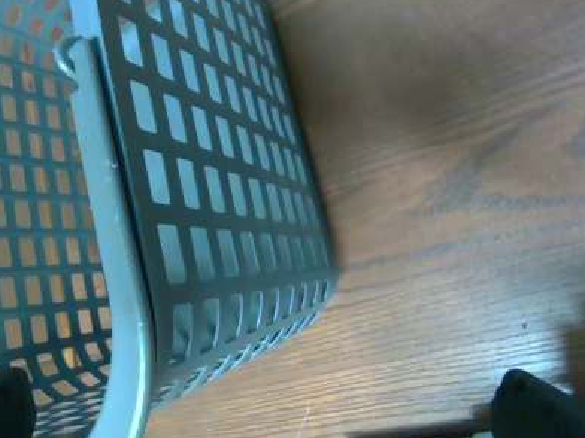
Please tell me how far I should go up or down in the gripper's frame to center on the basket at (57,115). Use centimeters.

down: 3.3

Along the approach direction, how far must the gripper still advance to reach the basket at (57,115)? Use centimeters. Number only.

37.6

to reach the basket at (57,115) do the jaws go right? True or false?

False

